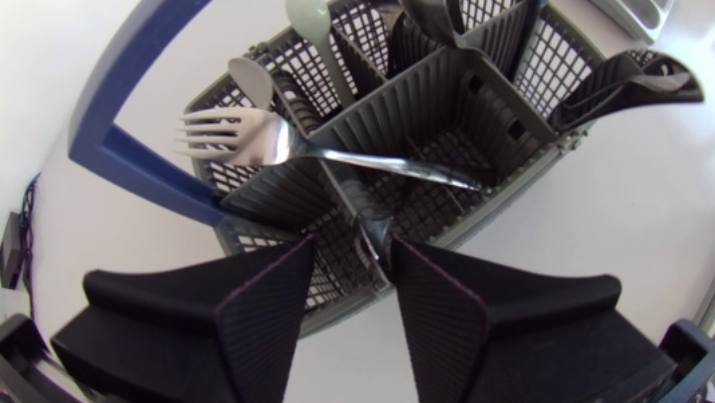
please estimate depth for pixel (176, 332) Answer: approximately 4.1 centimetres
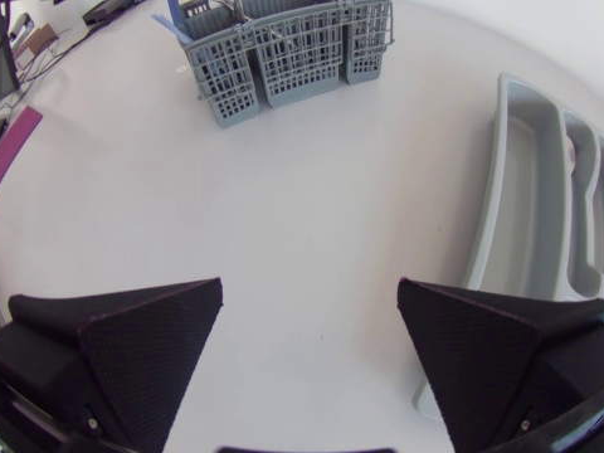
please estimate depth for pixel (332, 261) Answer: approximately 23.5 centimetres
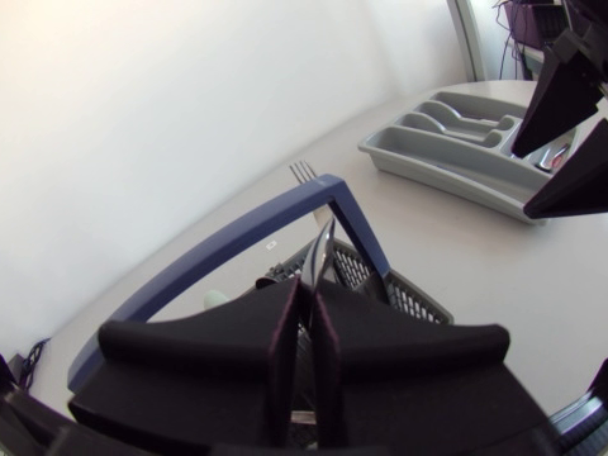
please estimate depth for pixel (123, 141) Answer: approximately 53.4 centimetres
